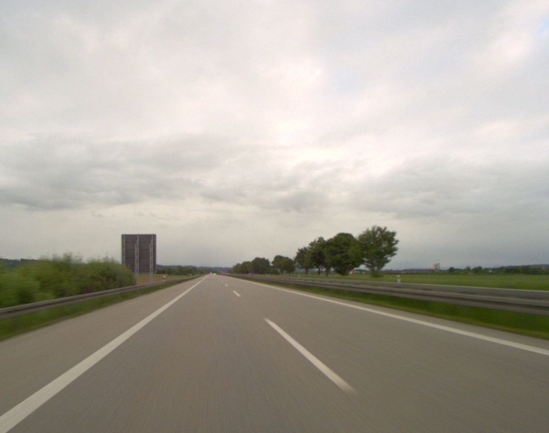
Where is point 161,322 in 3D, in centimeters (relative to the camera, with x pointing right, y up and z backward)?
(-381, -351, -1117)

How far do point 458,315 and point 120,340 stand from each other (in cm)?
985

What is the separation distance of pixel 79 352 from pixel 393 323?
8580 mm

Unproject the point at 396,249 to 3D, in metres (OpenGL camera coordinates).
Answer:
(20.81, -6.26, -67.65)

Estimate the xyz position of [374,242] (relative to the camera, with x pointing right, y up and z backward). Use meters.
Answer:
(17.14, -4.98, -67.72)

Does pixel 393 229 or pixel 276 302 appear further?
pixel 393 229

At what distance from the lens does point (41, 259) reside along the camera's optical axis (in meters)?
20.5

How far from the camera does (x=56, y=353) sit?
22.0 ft

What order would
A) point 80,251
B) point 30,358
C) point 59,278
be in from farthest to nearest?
point 80,251, point 59,278, point 30,358

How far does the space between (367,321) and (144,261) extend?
37310 millimetres

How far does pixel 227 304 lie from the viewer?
16.9 meters

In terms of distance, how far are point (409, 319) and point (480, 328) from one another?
7.55 feet

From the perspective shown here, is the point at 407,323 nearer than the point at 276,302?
Yes

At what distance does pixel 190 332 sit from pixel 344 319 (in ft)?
16.5

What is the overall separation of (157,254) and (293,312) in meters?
33.8

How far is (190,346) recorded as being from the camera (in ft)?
24.6

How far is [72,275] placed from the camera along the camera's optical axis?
68.6 ft

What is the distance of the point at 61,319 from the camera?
11.3 m

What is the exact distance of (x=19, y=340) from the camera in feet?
26.4

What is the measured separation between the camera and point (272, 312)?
13.9m

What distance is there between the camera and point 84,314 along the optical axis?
43.4 ft

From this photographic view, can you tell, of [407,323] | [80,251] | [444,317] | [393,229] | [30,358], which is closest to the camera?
[30,358]
